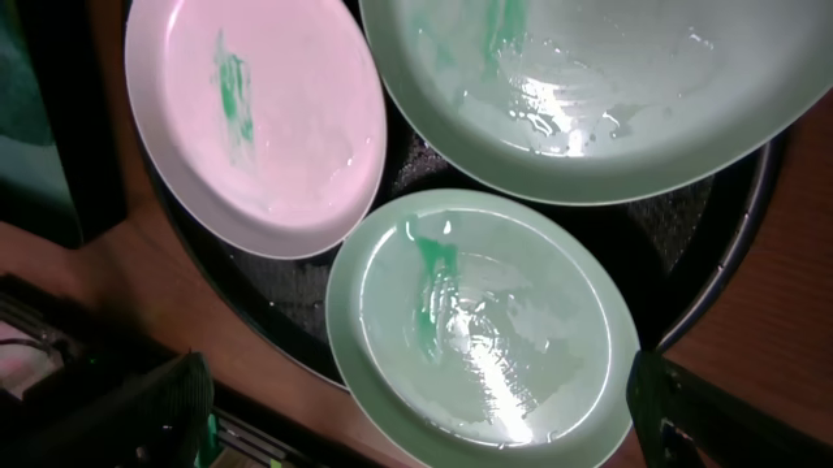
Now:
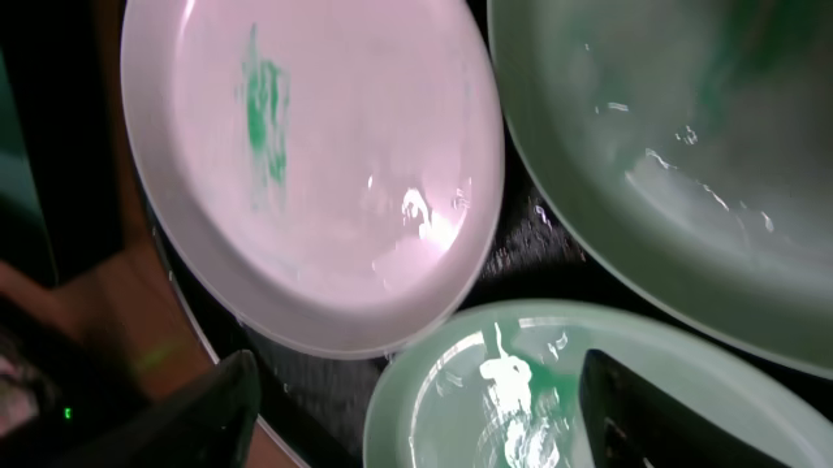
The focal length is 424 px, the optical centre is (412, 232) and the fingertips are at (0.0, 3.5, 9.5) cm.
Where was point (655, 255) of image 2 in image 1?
[481, 154]
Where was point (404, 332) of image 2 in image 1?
[343, 232]
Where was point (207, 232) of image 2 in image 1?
[199, 186]
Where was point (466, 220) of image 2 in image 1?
[373, 150]
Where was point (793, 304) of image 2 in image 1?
[555, 171]
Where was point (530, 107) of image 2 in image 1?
[399, 71]
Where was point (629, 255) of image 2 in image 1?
[465, 155]
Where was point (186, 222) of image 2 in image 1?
[184, 181]
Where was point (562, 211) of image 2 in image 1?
[423, 133]
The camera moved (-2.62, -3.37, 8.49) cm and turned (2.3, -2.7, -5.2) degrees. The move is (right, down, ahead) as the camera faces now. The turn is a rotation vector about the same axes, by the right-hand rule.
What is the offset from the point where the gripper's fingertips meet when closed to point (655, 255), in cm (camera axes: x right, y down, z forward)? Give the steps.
Same point in image 1: (481, 154)
Lens distortion: small
Without the rotation = (481, 154) rotated by (-2.3, 2.7, 5.2) degrees = (507, 178)
Shift in x = 507 - 655 = -148 px
Pixels from centre = 507 - 412 = 95 px
Depth = (focal length * move right - pixels from centre * move ahead) / shift = (424 * (-2.62) - 95 * 8.49) / (-148) = (-1110.88 - 806.55) / (-148) = -1917.43 / (-148) = 13.0 cm
Right of the camera = (x - centre x) * depth / focal length = (655 - 412) * 13.0 / 424 = 7.5 cm
Down from the camera = (y - centre y) * depth / focal length = (255 - 232) * 13.0 / 424 = 0.7 cm
From the fingertips = (right, down, depth) - fingertips = (7.5, 0.7, 13.0) - (0.0, 3.5, 9.5) = (7.5, -2.8, 3.5) cm
Is that point where the fingertips would close? no
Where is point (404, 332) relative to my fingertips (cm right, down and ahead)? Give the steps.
Same point in image 1: (343, 232)
Lens distortion: small
Without the rotation = (343, 232) rotated by (-2.3, 2.7, 5.2) degrees = (363, 244)
Shift in y = 244 - 332 = -88 px
Pixels from centre = 244 - 232 = 12 px
Depth = (focal length * move down - pixels from centre * move ahead) / shift = (424 * (-3.37) - 12 * 8.49) / (-88) = (-1428.88 - 101.88) / (-88) = -1530.76 / (-88) = 17.4 cm
Right of the camera = (x - centre x) * depth / focal length = (404 - 412) * 17.4 / 424 = -0.3 cm
Down from the camera = (y - centre y) * depth / focal length = (332 - 232) * 17.4 / 424 = 4.1 cm
From the fingertips = (right, down, depth) - fingertips = (-0.3, 4.1, 17.4) - (0.0, 3.5, 9.5) = (-0.3, 0.6, 7.9) cm
Is that point where the fingertips would close? no
